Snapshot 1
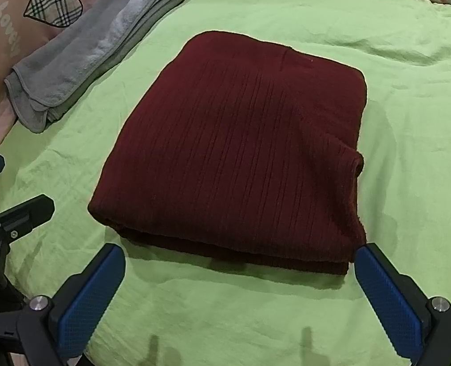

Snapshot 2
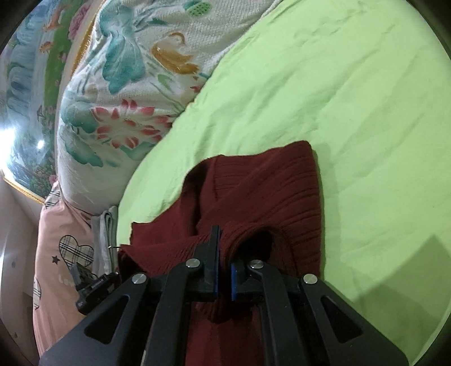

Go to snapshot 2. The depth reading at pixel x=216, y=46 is 0.273 metres.
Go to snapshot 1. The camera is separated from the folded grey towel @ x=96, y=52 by 0.477 metres.
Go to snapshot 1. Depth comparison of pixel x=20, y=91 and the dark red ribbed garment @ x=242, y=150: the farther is pixel x=20, y=91.
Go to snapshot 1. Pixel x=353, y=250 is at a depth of 0.159 metres.
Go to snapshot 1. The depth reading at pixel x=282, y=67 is 0.283 metres.
